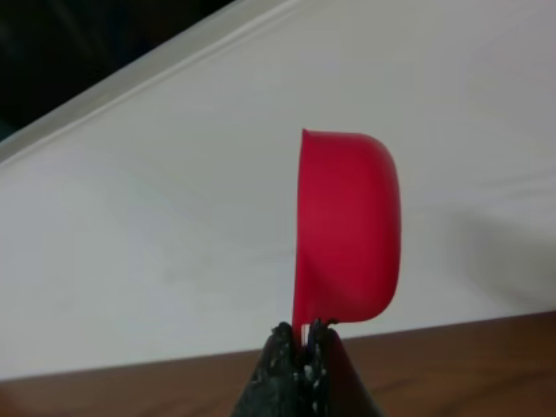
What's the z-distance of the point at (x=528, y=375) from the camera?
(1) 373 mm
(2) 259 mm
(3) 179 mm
(1) 373 mm

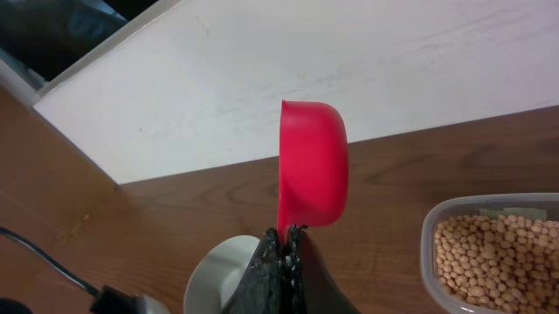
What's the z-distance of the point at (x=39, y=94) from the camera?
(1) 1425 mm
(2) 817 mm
(2) 817 mm

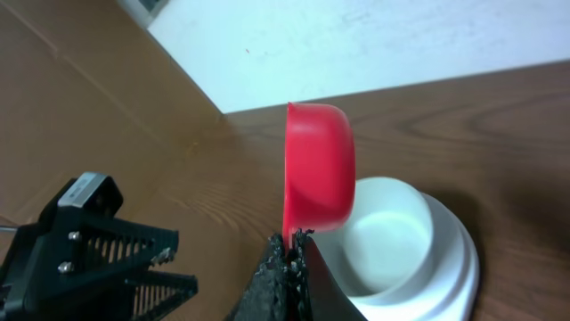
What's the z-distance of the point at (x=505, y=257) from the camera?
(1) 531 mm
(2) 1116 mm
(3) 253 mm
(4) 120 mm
(3) 253 mm

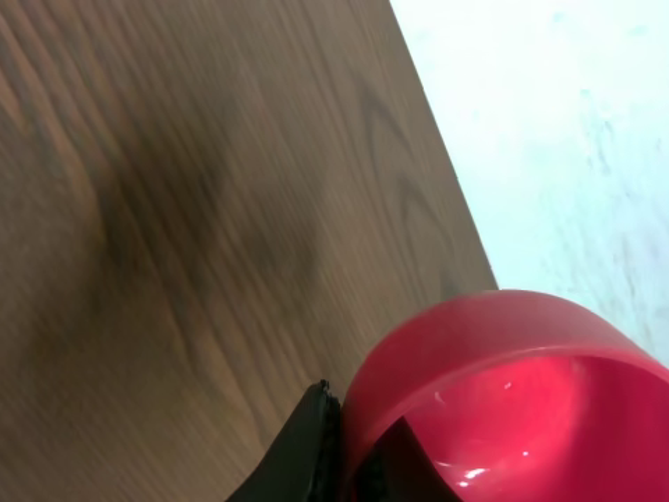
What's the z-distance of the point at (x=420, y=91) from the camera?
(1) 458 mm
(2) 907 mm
(1) 458 mm

